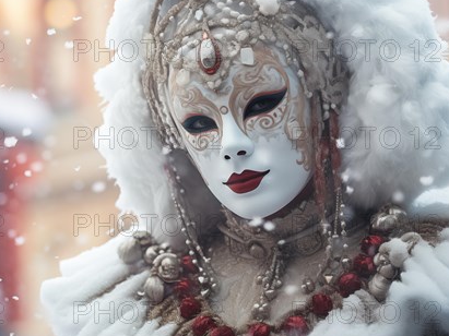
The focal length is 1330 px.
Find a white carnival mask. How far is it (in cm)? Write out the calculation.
Pixel: (246, 132)
Opposite edges: (193, 51), (276, 211)
Apparent span = √((276 − 193)² + (211 − 51)²) = 180 px
Physical span ≈ 20.5 cm
Depth = focal length × physical span ÷ apparent span = 1330 × 20.5 ÷ 180 = 151.5 cm
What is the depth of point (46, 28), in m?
2.020
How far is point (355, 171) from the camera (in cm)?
152.6
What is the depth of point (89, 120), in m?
2.011
